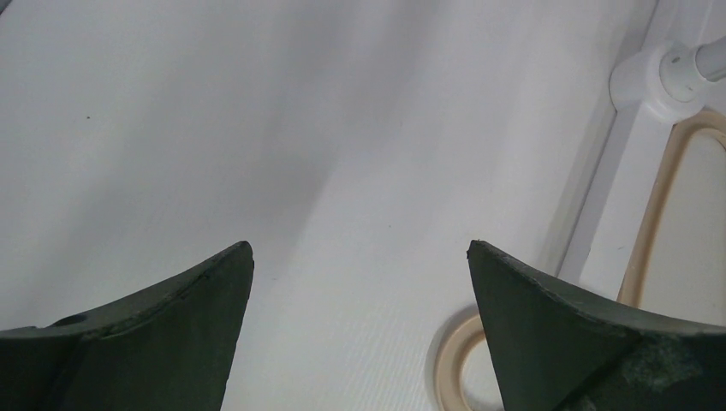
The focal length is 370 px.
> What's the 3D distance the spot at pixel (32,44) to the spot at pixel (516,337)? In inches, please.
11.2
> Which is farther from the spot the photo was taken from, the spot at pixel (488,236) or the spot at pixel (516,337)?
spot at pixel (488,236)
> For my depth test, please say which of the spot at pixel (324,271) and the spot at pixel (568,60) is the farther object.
spot at pixel (568,60)
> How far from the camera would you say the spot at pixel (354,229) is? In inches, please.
8.7
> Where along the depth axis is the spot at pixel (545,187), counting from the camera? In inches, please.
9.8
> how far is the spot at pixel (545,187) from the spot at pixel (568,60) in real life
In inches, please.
4.0
